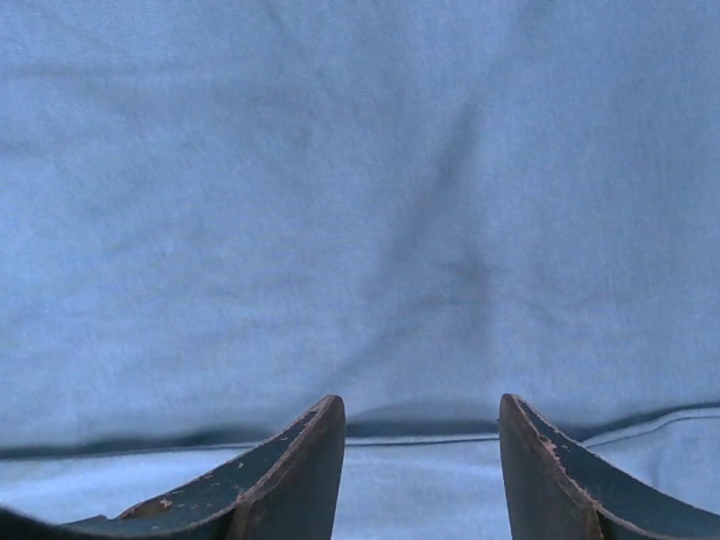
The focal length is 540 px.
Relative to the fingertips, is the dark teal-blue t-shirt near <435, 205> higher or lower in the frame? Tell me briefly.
The dark teal-blue t-shirt near <435, 205> is higher in the frame.

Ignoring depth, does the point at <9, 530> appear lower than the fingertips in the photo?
Yes.

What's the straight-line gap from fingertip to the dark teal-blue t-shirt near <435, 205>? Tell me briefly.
The dark teal-blue t-shirt near <435, 205> is located 77 millimeters from the end effector's fingertips.

